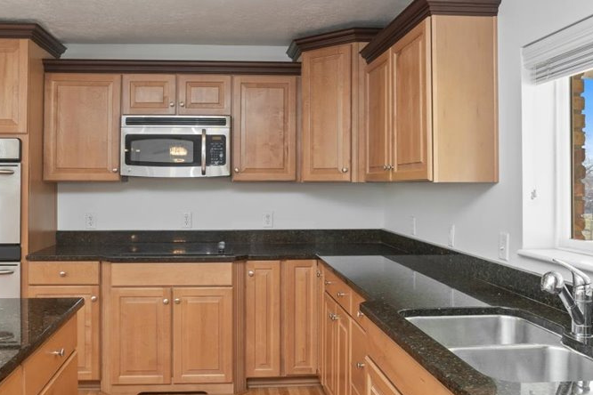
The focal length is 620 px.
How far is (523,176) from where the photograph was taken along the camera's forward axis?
2500 millimetres

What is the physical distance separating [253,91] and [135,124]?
0.82 m

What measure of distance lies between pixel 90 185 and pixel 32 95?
806 mm

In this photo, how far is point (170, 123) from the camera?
164 inches

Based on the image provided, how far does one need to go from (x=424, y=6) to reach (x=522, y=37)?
42cm

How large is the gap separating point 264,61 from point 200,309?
176cm

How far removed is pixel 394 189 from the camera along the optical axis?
438 centimetres

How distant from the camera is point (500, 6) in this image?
273 centimetres

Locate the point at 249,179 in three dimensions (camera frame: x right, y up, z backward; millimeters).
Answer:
(-324, 119, -4255)

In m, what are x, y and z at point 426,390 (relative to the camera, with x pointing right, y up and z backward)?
(0.33, -0.50, -1.56)

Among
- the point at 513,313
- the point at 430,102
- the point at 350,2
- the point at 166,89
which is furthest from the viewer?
the point at 166,89

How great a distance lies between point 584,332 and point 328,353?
186 centimetres

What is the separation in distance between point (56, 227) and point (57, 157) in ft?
1.93

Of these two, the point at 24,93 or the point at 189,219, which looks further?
the point at 189,219

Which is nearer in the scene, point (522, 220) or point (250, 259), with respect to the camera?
point (522, 220)

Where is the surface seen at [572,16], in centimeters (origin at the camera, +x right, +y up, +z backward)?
(93, 61, -221)

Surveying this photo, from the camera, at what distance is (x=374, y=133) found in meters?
3.69

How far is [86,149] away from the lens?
414 centimetres

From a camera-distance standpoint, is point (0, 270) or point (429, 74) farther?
point (0, 270)

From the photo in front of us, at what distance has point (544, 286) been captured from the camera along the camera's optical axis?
1.80 metres

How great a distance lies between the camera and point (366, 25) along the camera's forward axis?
156 inches

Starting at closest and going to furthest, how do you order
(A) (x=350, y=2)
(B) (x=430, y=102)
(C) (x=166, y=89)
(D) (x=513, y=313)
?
(D) (x=513, y=313)
(B) (x=430, y=102)
(A) (x=350, y=2)
(C) (x=166, y=89)

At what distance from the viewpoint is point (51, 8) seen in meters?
3.58
